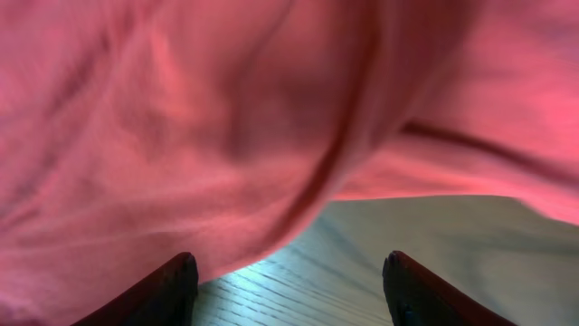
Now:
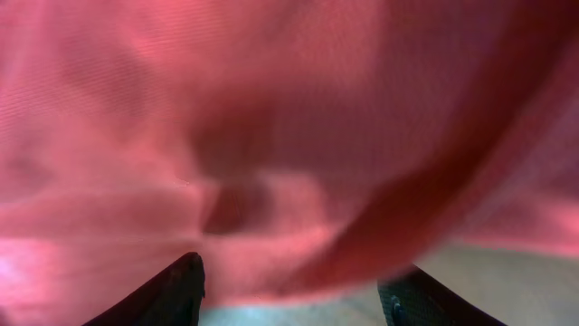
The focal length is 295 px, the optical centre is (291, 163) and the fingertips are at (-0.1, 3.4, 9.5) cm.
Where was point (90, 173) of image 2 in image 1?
[128, 185]
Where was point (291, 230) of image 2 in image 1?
[258, 210]
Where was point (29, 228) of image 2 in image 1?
[77, 235]
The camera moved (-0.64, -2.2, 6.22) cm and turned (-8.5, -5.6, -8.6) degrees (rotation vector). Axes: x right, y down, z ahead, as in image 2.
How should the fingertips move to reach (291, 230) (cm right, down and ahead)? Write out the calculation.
Match in image 1: (258, 210)
Lens distortion: small
Without the rotation = (258, 210) rotated by (8.5, 5.6, 8.6) degrees = (284, 163)
Disparity in y = 163 - 230 = -67 px
Pixels from centre = 163 - 163 = 0 px
Depth = (focal length * move down - pixels from centre * move ahead) / disparity = (295 * (-2.2) - 0 * 6.22) / (-67) = (-649 - 0) / (-67) = -649 / (-67) = 9.7 cm
Right of the camera = (x - centre x) * depth / focal length = (291 - 291) * 9.7 / 295 = 0.0 cm
Down from the camera = (y - centre y) * depth / focal length = (230 - 163) * 9.7 / 295 = 2.2 cm
From the fingertips = (right, down, depth) - fingertips = (0.0, 2.2, 9.7) - (-0.1, 3.4, 9.5) = (0.1, -1.2, 0.2) cm
Between the fingers? maybe
